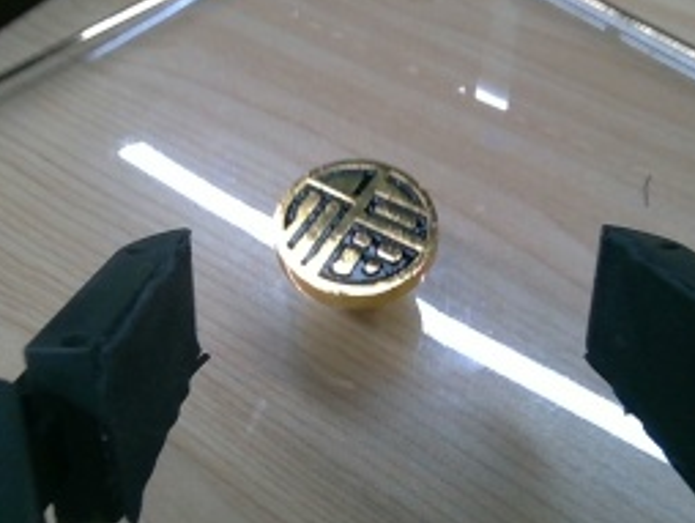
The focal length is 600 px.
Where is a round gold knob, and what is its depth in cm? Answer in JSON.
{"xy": [357, 217], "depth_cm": 11.9}
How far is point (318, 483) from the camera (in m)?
0.12
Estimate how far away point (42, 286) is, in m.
0.15
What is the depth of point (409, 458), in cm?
12.0
